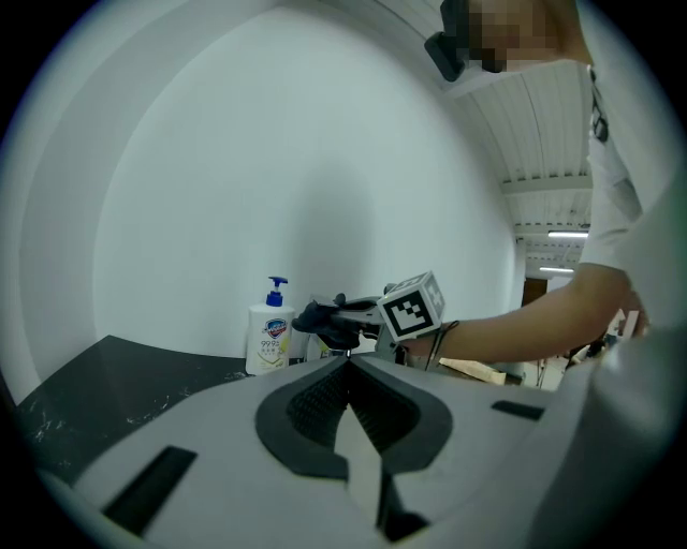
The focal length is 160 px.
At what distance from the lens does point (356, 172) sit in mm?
438

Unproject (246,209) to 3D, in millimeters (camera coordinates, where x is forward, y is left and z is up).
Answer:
(309, 218, 145)

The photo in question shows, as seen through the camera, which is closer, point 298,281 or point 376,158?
point 298,281

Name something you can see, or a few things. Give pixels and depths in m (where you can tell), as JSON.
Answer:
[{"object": "dark cloth", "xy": [320, 318], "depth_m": 0.297}, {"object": "black counter", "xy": [98, 376]}, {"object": "white soap bottle", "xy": [269, 338], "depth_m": 0.271}]

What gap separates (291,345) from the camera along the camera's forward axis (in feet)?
1.25

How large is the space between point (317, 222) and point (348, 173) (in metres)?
0.18

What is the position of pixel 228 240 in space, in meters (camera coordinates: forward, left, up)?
(0.297, 0.250, 0.074)

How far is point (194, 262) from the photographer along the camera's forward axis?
0.26 metres

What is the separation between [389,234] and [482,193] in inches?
51.81

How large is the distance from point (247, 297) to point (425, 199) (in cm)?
73.3

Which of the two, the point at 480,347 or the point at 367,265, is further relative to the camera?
the point at 367,265

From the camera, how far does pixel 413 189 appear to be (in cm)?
57.3

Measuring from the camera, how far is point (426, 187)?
2.026ft

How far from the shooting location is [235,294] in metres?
0.31

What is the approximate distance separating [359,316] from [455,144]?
1330 millimetres

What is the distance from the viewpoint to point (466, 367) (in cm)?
39.4

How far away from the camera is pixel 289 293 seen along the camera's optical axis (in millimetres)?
375

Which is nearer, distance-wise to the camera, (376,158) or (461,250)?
(376,158)
